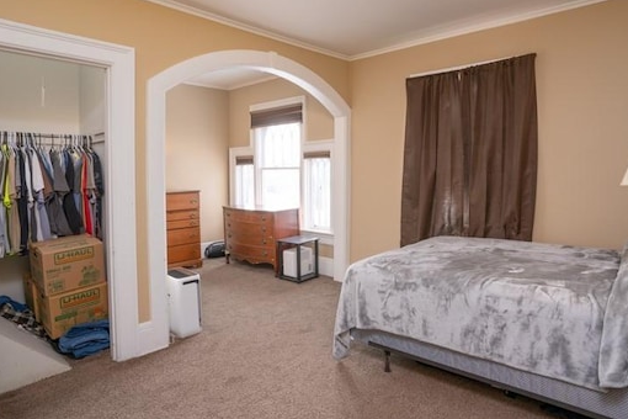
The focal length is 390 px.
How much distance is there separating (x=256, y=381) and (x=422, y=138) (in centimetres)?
273

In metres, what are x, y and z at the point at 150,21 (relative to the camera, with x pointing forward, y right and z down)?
(2.94, -1.23, -1.42)

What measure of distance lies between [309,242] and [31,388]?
3.02m

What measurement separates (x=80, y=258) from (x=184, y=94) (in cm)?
336

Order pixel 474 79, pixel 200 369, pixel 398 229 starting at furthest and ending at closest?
pixel 398 229, pixel 474 79, pixel 200 369

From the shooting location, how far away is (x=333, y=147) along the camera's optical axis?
4.88 metres

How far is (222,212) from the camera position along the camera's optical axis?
6.48 metres

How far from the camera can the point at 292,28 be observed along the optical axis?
3.62m

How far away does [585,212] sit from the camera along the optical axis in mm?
3093

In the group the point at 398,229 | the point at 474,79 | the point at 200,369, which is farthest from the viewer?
the point at 398,229

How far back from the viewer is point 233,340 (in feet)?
10.4

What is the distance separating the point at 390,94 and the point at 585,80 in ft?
6.05

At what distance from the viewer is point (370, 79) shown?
444 centimetres

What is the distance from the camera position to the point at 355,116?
4.61 meters

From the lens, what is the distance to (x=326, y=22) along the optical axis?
3474 mm

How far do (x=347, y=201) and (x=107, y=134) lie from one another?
2.66 metres

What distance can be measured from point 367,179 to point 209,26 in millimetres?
2304

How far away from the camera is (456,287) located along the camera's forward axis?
2215 millimetres

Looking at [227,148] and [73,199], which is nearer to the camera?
[73,199]

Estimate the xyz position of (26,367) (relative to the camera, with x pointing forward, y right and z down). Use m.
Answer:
(2.71, -1.89, 1.04)

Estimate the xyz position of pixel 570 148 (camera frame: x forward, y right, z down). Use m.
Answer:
(3.14, 2.15, -0.51)

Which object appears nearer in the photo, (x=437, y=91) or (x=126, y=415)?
(x=126, y=415)

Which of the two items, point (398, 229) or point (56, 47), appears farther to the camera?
point (398, 229)
